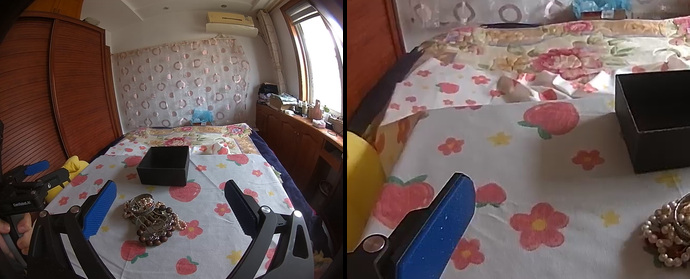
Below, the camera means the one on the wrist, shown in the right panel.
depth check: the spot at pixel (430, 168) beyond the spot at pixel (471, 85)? No.
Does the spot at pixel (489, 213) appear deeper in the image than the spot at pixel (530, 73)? No.
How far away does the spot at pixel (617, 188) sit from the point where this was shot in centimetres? 32
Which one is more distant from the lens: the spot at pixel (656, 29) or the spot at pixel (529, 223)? spot at pixel (656, 29)
